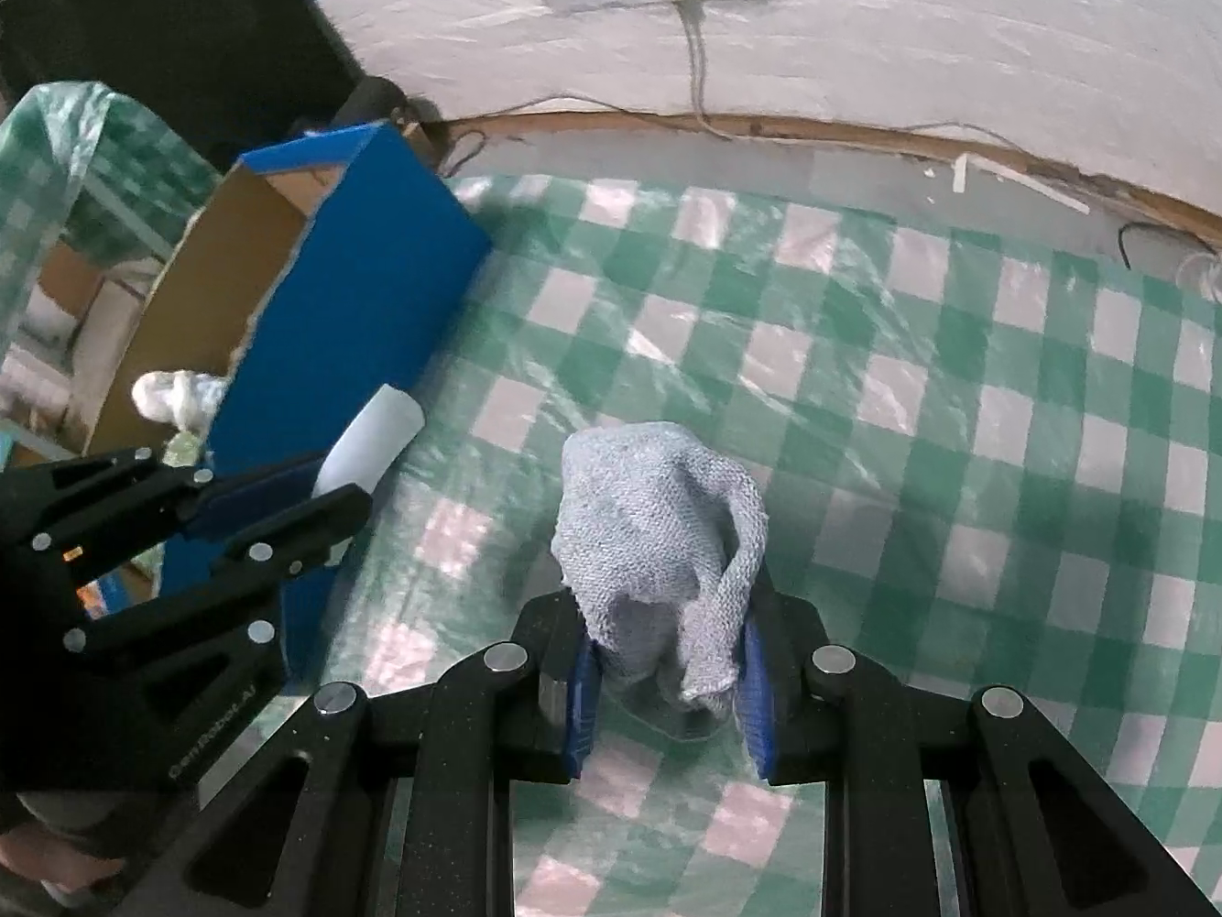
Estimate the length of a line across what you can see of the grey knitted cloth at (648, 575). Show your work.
Physical span ≈ 3.4 cm
Edge pixels: (561, 565), (750, 588)
Span in pixels = √((750 - 561)² + (588 - 565)²) = 190 px
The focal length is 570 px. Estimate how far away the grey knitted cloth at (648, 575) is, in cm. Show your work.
Depth = focal length · physical span / span in pixels = 570 · 3.4 / 190 = 10.2 cm
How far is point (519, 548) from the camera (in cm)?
26.1
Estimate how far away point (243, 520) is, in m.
0.14
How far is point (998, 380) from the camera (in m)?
0.25
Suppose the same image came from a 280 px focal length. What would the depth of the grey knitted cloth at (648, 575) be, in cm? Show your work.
Depth = focal length · physical span / span in pixels = 280 · 3.4 / 190 = 5.0 cm
